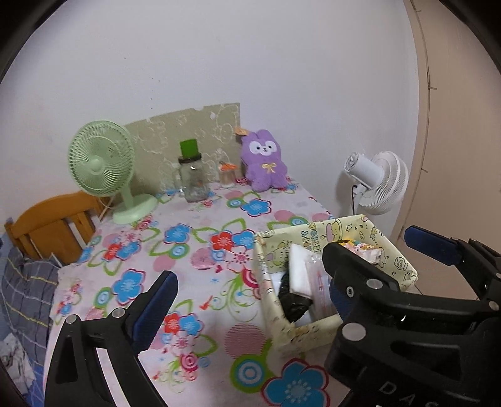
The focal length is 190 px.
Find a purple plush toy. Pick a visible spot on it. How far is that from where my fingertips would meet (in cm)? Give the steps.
Where the fingertips would meet: at (252, 268), depth ~ 13.1 cm
Purple plush toy: at (261, 156), depth ~ 58.0 cm
Ahead = object depth - fingertip depth = 58.0 - 13.1 = 44.9 cm
Right of the fingertips ~ 2.9 cm
Down from the fingertips ~ -23.0 cm
Total distance = sqrt(ahead**2 + right**2 + down**2) = sqrt(44.9**2 + 2.9**2 + (-23.0)**2) = 50.5 cm
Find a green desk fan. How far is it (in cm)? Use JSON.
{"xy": [101, 149], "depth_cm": 33.7}
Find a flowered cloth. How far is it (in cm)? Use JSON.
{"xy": [211, 353], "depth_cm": 21.1}
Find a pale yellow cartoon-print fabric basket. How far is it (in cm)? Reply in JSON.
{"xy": [272, 245], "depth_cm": 27.9}
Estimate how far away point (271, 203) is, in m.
0.535
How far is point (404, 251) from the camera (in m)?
1.038
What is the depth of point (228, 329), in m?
0.244
